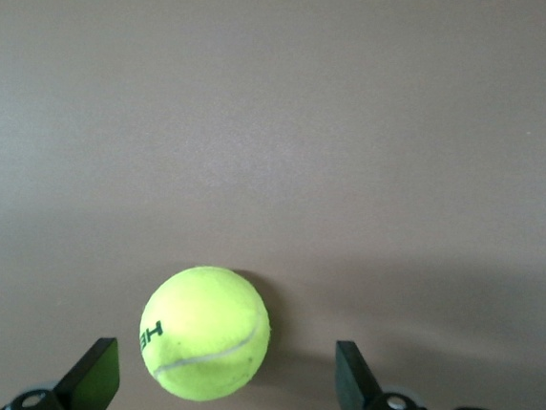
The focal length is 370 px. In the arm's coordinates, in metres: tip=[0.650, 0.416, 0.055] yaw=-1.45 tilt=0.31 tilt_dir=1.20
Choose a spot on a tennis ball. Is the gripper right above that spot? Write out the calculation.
Tennis ball: pixel (204, 325)
Spot straight below the gripper: (230, 349)
Gap right in the picture ≈ -0.010 m
Gap up in the picture ≈ 0.011 m
Picture right, in the arm's axes = (cos(yaw), sin(yaw)) = (cos(-1.45), sin(-1.45)) = (0.121, -0.993)
Picture up, in the arm's axes = (-sin(yaw), cos(yaw)) = (0.993, 0.121)
Move = gap right · picture right + gap up · picture up = -0.010 · (0.121, -0.993) + 0.011 · (0.993, 0.121) = (0.010, 0.011) m
Target = tip + move = (0.650, 0.416) + (0.010, 0.011) = (0.660, 0.427) m
Distance to move = √(0.010² + 0.011²) = 0.015 m
Lined up (within 0.02 m)? 0.015 < 0.02, so yes
